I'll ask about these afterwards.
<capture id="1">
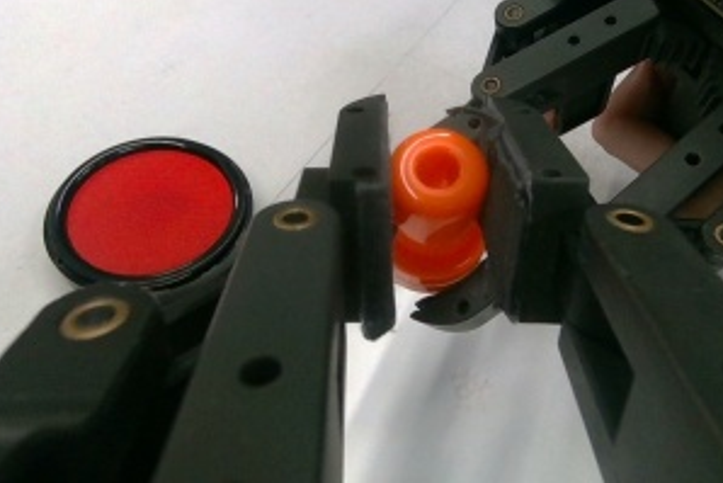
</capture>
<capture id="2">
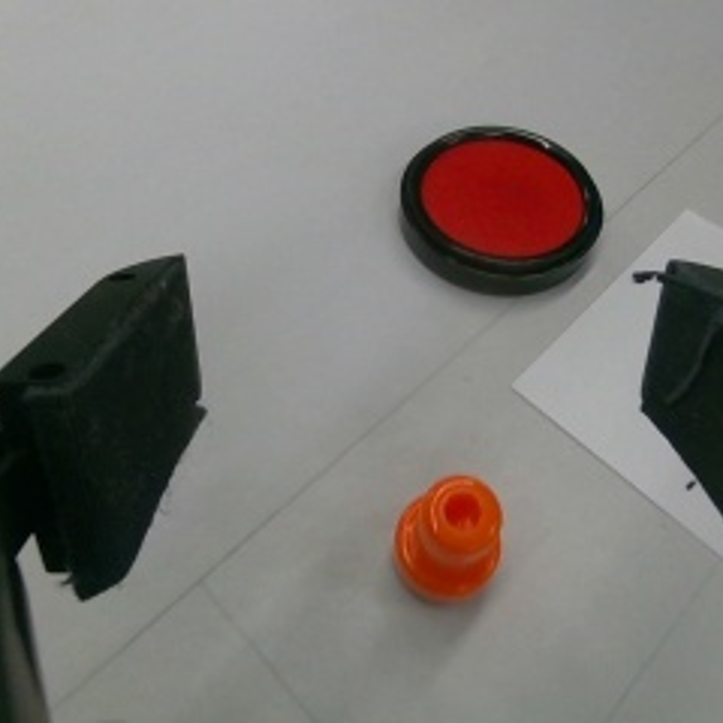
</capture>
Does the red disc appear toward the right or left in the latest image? Right.
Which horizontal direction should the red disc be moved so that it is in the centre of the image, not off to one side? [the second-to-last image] Right.
